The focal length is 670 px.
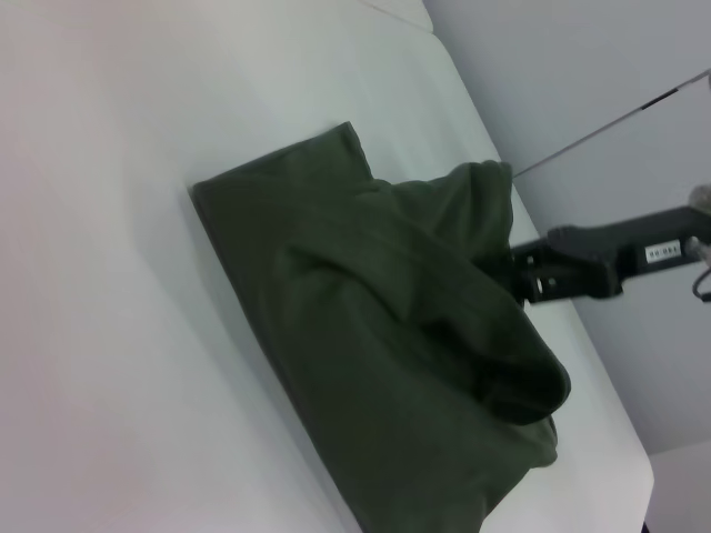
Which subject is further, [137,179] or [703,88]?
[703,88]

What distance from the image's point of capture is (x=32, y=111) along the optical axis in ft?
0.939

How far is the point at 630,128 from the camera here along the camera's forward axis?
780 millimetres

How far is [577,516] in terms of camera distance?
1.803 feet

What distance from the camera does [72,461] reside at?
9.20 inches

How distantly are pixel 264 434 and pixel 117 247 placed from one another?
0.106 metres

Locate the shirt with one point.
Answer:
(378, 333)

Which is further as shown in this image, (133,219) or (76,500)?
(133,219)

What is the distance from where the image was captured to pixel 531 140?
2.738 feet

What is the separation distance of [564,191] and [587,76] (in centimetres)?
13.5

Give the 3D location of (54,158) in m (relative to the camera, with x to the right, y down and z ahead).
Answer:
(-0.122, -0.047, 0.285)

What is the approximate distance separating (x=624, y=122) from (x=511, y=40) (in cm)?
16.8

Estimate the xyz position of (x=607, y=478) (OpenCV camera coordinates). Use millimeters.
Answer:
(244, 196, 645)

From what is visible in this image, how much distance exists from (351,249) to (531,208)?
1.745ft

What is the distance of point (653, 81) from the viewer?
76.1 centimetres

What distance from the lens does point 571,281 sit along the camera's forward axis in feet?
1.605

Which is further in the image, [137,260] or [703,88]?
[703,88]

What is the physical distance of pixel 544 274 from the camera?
495mm
